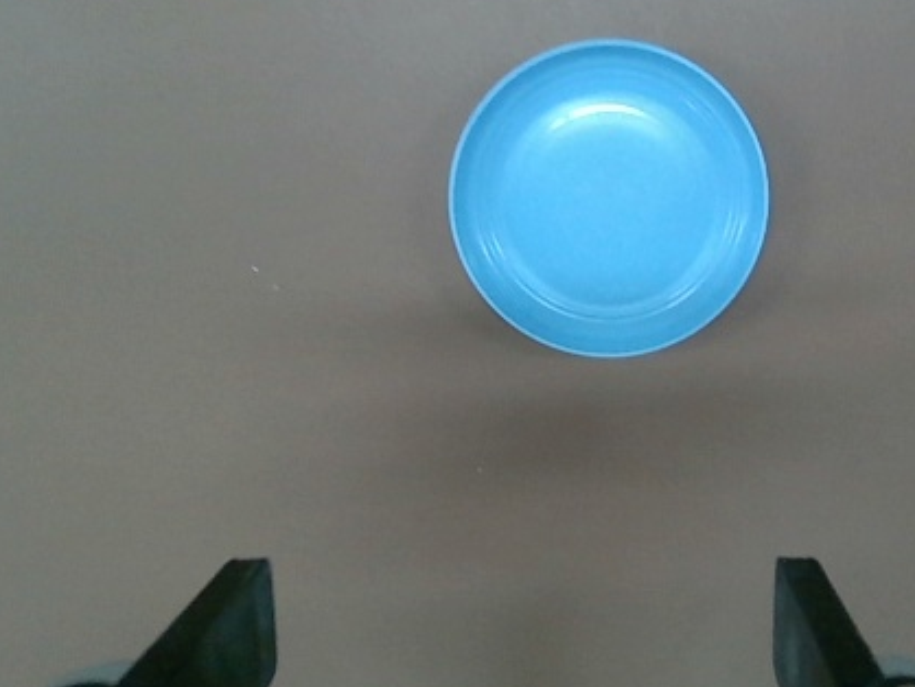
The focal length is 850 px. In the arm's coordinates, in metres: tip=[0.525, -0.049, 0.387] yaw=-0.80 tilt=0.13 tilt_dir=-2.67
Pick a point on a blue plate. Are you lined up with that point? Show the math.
Blue plate: pixel (609, 176)
Going straight down, the gripper lands at: (586, 229)
Gap right in the image ≈ 0.016 m
Gap up in the image ≈ 0.033 m
Image right, in the arm's axes = (cos(yaw), sin(yaw)) = (cos(-0.80), sin(-0.80)) = (0.697, -0.717)
Image up, in the arm's axes = (-sin(yaw), cos(yaw)) = (0.717, 0.697)
Move = gap right * image right + gap up * image up = 0.016 * (0.697, -0.717) + 0.033 * (0.717, 0.697) = (0.035, 0.012) m
New position = tip + move = (0.525, -0.049) + (0.035, 0.012) = (0.560, -0.037) m
Length of the move = sqrt(0.035^2 + 0.012^2) = 0.037 m
Lined up (within 0.02 m)? 0.037 >= 0.02, so no
